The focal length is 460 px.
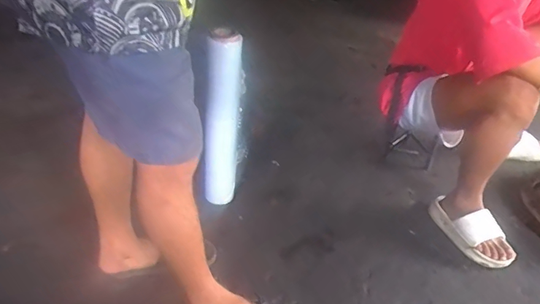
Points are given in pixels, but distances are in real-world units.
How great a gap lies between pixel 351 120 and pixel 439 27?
53.1cm

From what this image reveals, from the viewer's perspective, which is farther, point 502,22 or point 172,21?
point 502,22

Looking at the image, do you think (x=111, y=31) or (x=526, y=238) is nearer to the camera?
(x=111, y=31)

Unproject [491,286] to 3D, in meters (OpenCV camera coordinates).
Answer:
(0.575, 0.350, 1.201)

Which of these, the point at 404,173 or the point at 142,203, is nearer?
the point at 142,203

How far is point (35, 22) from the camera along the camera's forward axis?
679mm

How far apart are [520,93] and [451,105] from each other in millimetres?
262

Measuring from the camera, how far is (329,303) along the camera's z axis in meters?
1.113

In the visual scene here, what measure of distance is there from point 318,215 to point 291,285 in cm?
25.8

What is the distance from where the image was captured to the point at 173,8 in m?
0.650

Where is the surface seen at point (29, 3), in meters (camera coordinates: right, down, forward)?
(-0.349, -0.215, 0.669)

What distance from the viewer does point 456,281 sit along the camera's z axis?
120.7cm

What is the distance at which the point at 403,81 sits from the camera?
136.8 cm

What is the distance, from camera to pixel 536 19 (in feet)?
4.598

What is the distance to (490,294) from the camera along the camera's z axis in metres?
1.185

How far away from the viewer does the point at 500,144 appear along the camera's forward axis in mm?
1113

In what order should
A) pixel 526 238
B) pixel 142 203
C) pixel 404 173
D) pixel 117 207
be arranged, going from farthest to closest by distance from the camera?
pixel 404 173 > pixel 526 238 > pixel 117 207 > pixel 142 203

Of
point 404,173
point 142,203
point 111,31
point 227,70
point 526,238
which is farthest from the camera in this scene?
point 404,173

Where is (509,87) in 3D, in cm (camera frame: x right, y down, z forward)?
(54.1, -14.5, 104.4)

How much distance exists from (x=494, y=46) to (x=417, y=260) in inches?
22.87

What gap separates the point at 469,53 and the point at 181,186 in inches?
36.53

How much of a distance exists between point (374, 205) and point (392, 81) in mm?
383

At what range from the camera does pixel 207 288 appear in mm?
920
